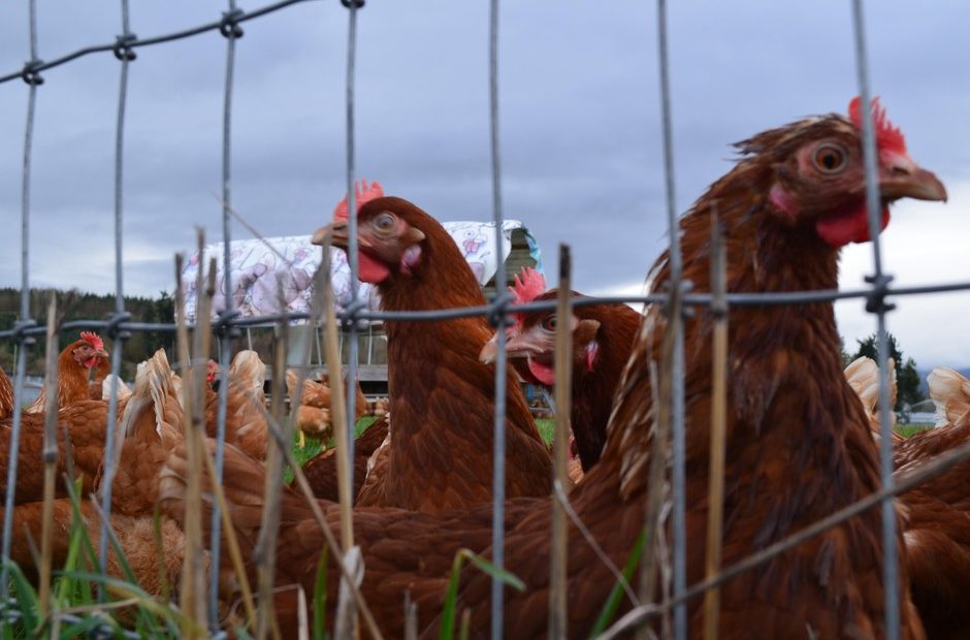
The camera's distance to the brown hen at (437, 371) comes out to 931 millimetres.
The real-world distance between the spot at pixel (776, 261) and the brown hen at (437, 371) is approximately 350 millimetres.
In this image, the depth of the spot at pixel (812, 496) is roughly 597 millimetres.
